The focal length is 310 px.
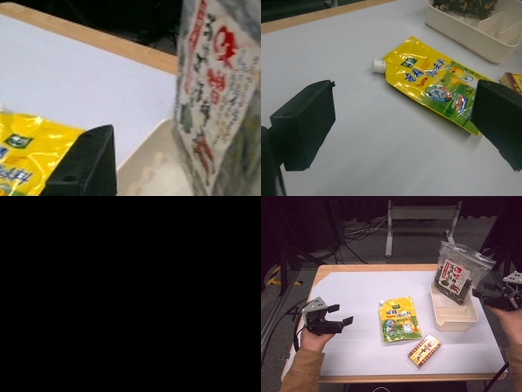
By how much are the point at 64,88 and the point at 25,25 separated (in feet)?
0.757

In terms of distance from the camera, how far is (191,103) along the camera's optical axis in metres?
0.251

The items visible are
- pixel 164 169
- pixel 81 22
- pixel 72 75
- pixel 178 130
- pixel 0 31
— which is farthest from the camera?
pixel 81 22

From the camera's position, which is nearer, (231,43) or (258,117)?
(258,117)

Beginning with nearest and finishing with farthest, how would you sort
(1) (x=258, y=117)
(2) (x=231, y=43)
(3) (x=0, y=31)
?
1. (1) (x=258, y=117)
2. (2) (x=231, y=43)
3. (3) (x=0, y=31)

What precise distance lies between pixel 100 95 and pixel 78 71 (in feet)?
0.248

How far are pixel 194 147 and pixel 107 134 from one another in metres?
0.169

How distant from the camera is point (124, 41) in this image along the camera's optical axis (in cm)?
61.8

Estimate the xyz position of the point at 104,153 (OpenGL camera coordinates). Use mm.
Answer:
(-7, -15, -86)

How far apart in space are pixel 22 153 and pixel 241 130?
27.9cm

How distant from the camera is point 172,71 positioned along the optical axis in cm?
51.7

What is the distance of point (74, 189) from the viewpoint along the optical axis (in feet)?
0.223

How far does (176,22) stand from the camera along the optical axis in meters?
2.057

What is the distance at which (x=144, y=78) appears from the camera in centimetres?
49.6

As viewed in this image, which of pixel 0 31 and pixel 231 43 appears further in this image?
pixel 0 31

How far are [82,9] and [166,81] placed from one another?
1.353 meters

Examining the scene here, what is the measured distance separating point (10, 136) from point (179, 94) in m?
0.232

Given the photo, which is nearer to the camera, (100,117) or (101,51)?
(100,117)

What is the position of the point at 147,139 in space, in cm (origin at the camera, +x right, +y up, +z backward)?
(1.9, -4.3, -32.7)

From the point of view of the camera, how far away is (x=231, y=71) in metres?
0.188

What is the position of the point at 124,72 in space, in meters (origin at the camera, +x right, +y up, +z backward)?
(-0.008, 0.039, -0.510)

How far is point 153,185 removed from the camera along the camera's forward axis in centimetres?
33.8

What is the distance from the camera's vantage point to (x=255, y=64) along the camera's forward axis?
0.537 ft
